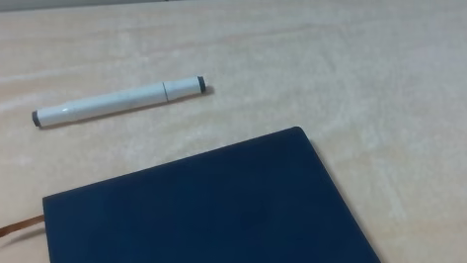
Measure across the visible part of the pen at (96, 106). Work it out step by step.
Actual size ≈ 14.9 cm
Opposite edges: (32, 120), (205, 84)
Size in pixels = √((205 - 32)² + (120 - 84)²) = 177 px
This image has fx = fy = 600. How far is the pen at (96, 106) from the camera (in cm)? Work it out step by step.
Depth = focal length · actual size / size in pixels = 600 · 14.9 / 177 = 50.5 cm
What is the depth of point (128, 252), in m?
0.416
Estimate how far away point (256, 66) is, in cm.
57.2
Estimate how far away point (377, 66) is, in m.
0.569
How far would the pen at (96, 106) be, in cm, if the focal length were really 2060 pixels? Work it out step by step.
Depth = focal length · actual size / size in pixels = 2060 · 14.9 / 177 = 173.4 cm
